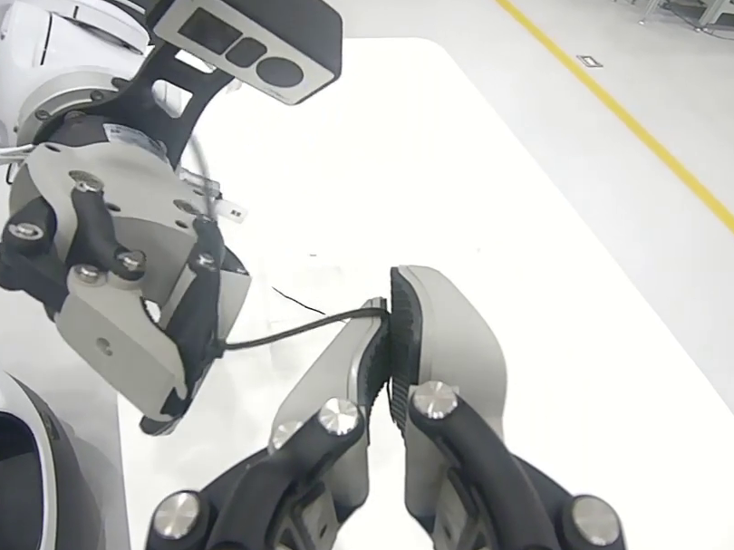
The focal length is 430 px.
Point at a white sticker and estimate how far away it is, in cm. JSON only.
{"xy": [117, 134], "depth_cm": 19.3}
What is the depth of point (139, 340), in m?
0.127
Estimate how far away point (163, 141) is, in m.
0.218
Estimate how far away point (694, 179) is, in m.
2.063
